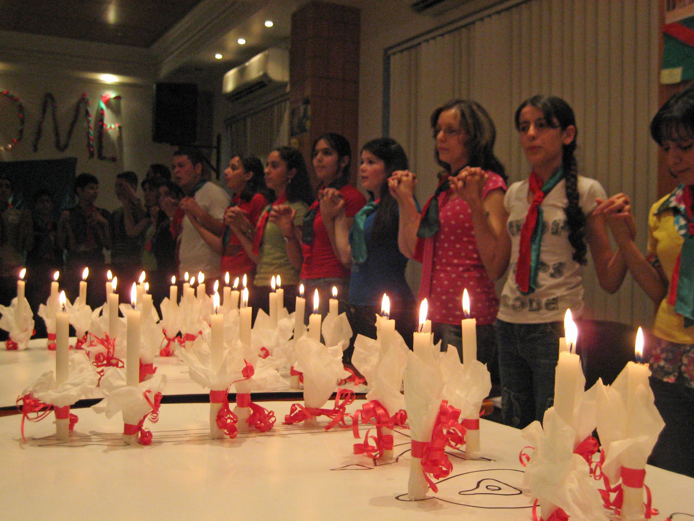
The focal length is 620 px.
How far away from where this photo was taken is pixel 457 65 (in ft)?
12.1

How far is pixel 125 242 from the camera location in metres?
5.42

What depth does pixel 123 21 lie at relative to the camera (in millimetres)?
6004

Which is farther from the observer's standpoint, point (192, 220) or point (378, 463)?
point (192, 220)

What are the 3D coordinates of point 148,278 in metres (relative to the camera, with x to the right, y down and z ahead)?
(-1.37, 0.13, 4.27)

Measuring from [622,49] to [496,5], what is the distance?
34.2 inches

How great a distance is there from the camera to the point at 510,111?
10.9 feet

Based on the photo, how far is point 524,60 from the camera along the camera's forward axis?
3252 mm

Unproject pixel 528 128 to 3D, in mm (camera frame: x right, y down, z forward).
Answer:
(554, -401, 1886)

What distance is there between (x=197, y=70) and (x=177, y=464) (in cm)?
627

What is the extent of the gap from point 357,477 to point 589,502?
13.7 inches

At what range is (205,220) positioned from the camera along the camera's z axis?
3570mm

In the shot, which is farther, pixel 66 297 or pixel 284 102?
pixel 284 102

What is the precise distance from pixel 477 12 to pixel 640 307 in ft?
6.23

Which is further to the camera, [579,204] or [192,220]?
[192,220]

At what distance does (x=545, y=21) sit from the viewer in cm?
314

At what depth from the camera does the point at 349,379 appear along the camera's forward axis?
5.44ft

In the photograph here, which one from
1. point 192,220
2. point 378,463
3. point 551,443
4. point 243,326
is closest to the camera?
point 551,443

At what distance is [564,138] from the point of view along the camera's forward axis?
1.89m

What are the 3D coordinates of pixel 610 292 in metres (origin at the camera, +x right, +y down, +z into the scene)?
(0.79, 0.10, 1.86)

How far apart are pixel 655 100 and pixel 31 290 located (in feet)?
11.7

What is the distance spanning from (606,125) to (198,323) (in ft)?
6.83

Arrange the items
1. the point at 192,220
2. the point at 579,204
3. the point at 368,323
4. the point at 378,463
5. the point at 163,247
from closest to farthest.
the point at 378,463 → the point at 579,204 → the point at 368,323 → the point at 192,220 → the point at 163,247
